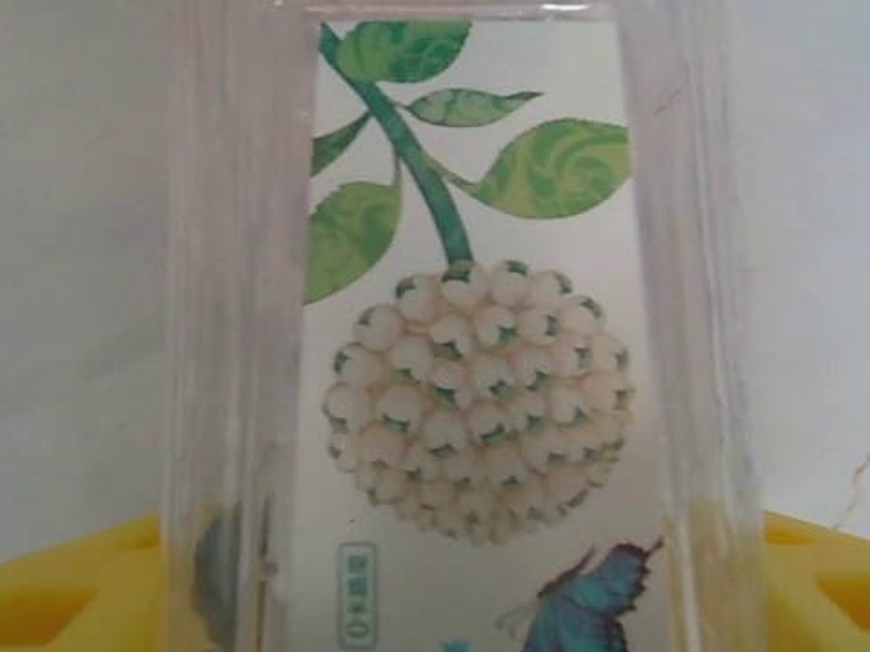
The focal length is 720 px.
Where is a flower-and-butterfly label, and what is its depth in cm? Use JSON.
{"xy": [478, 558], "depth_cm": 6.9}
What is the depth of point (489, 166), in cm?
7.9
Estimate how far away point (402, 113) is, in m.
0.08
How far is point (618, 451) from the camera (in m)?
0.07
